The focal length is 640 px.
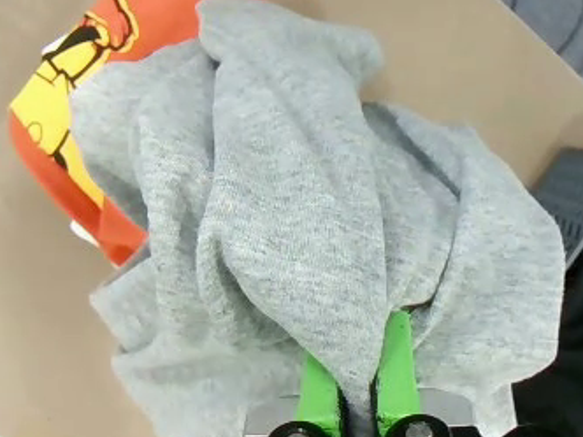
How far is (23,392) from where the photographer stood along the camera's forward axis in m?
0.541

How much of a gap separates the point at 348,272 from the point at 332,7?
16.37 inches

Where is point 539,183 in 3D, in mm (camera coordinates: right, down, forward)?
(224, -31, 548)

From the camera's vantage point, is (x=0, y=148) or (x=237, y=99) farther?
(x=0, y=148)

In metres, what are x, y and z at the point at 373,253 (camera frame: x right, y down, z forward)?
(0.016, 0.007, 0.129)

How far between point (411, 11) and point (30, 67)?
12.49 inches

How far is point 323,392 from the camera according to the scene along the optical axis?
12.2 cm

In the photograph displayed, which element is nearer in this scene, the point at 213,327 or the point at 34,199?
the point at 213,327

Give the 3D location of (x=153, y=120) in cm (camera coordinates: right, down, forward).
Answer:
(-3.4, -2.3, 15.2)

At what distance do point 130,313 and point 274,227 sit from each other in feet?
0.291

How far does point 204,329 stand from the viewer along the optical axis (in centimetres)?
14.6

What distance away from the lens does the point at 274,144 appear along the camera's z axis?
0.468ft

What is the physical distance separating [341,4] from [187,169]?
398 mm

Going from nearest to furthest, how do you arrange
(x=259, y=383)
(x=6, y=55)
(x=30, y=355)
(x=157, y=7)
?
(x=259, y=383)
(x=157, y=7)
(x=6, y=55)
(x=30, y=355)

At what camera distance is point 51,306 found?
526 millimetres

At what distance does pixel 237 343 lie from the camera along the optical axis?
14.2 cm

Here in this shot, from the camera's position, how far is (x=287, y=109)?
0.155 m

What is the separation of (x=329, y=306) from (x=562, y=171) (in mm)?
467

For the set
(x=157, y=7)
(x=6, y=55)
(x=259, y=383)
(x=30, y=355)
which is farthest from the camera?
(x=30, y=355)

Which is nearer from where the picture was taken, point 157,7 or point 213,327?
point 213,327

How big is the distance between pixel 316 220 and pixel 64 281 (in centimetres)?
44.3

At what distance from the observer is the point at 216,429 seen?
0.166 meters

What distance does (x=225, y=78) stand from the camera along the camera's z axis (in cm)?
16.4
